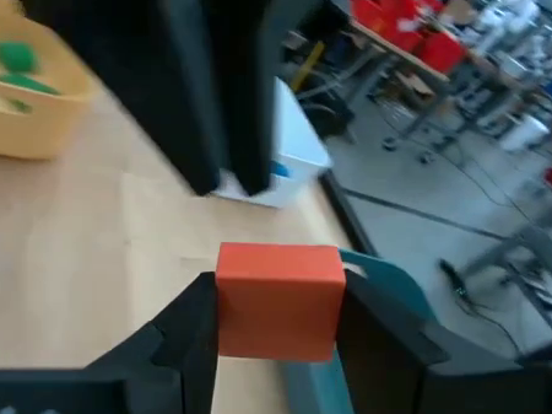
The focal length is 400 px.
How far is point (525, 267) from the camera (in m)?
2.475
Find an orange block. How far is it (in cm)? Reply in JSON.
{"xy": [280, 280], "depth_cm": 9.0}
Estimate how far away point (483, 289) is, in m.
2.567
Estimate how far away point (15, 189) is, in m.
0.317
